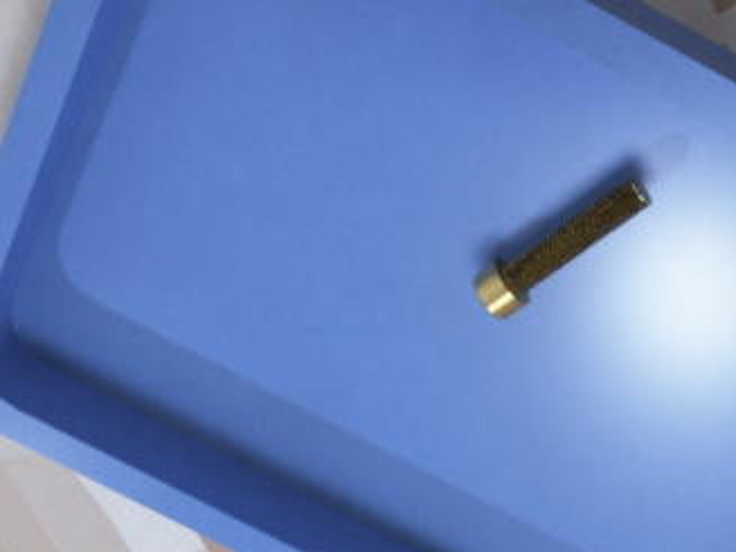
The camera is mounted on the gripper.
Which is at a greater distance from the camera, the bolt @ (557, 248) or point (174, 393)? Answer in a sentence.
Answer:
From the camera's viewpoint, the farther of the bolt @ (557, 248) and point (174, 393) is point (174, 393).
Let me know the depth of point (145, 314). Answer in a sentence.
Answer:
The camera is separated from point (145, 314) by 9.3 inches.
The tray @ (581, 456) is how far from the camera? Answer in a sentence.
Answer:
Looking through the camera, the tray @ (581, 456) is about 9.1 inches away.
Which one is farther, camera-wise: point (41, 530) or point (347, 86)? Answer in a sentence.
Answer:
Of point (41, 530) and point (347, 86), the one sitting further away is point (41, 530).
